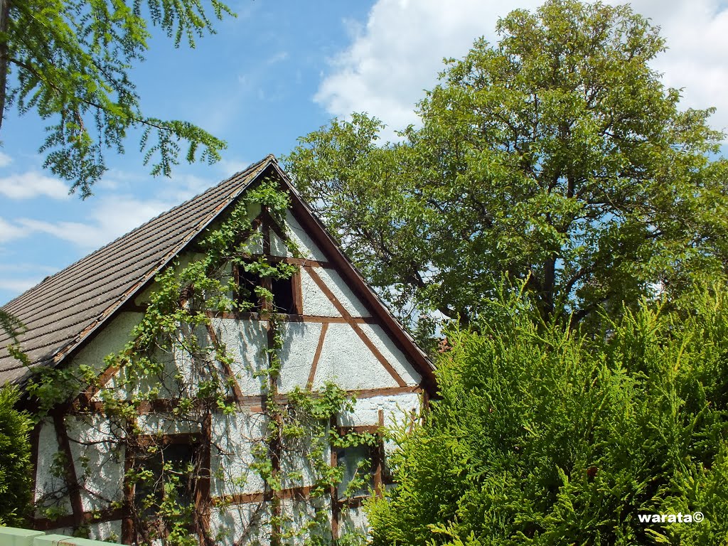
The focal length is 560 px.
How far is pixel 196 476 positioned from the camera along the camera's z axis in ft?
22.1

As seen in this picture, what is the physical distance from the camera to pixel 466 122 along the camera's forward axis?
15.8 metres

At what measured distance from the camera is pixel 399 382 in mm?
9016

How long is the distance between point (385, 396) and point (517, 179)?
27.0ft

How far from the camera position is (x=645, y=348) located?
4.51 m

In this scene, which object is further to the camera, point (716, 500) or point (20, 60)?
point (20, 60)

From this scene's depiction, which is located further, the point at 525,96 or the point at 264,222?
the point at 525,96

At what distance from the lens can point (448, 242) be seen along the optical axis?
643 inches

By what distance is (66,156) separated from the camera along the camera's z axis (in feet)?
20.7

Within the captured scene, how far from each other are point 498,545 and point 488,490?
1.26 feet

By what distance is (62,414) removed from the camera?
5.92 metres

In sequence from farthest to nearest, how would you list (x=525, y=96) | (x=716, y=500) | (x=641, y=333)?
1. (x=525, y=96)
2. (x=641, y=333)
3. (x=716, y=500)

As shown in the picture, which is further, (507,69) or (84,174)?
(507,69)

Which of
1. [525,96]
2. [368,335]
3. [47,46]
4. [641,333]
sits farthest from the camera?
[525,96]

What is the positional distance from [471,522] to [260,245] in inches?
205

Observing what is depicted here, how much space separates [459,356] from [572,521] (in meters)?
2.04

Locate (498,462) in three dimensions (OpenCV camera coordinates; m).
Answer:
(1.02, 1.44, 4.28)

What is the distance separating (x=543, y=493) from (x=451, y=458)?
772 millimetres

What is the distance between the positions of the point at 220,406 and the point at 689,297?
36.5 ft

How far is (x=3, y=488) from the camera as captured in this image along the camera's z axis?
16.2ft

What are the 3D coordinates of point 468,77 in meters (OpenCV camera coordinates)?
(3.27, -6.12, 17.67)

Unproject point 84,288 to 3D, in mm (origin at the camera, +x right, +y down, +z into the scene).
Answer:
(-4315, 236, 8711)

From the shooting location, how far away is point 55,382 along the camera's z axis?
5.77m
